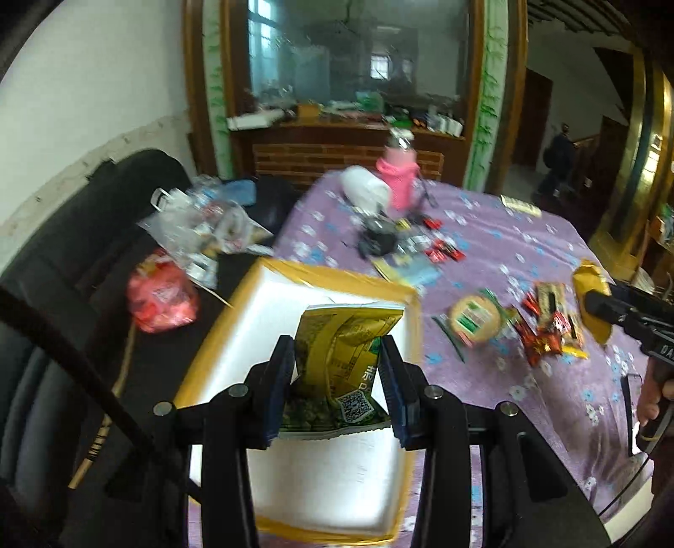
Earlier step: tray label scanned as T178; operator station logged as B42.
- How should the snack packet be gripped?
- Gently, so it doesn't burst.
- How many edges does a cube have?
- A cube has twelve edges.
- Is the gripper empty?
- No, it's holding something.
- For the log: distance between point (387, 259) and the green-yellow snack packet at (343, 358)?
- 36.1 cm
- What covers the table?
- A purple cloth with a flower pattern covers it.
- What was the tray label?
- The tray label was T178.
